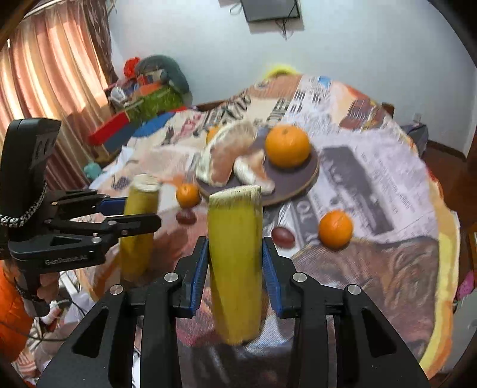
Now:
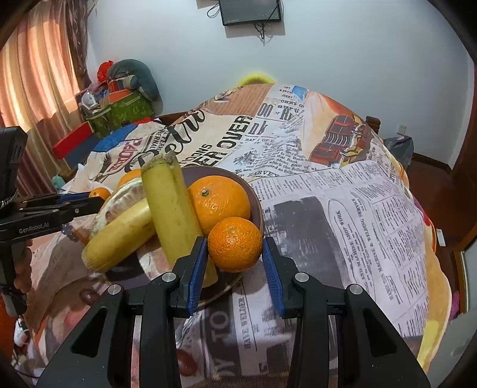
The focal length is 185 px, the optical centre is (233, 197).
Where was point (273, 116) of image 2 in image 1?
[306, 100]
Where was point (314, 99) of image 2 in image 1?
[337, 87]
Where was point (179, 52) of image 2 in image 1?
[206, 48]
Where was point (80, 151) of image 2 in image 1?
[118, 138]
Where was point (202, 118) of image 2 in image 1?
[248, 101]
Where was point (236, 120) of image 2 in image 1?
[278, 102]
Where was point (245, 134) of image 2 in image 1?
[287, 112]
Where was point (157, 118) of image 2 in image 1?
[193, 106]
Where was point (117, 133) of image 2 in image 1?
[156, 121]
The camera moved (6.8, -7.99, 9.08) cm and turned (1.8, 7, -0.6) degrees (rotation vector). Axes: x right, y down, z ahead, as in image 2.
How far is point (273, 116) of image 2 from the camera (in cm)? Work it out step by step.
Same point in image 1: (306, 100)
Lens distortion: too large to triangulate
Depth by eye ≈ 41.6 cm
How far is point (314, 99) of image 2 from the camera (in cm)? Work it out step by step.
Same point in image 1: (337, 87)
Lens distortion: too large to triangulate
Depth by eye ≈ 43.9 cm
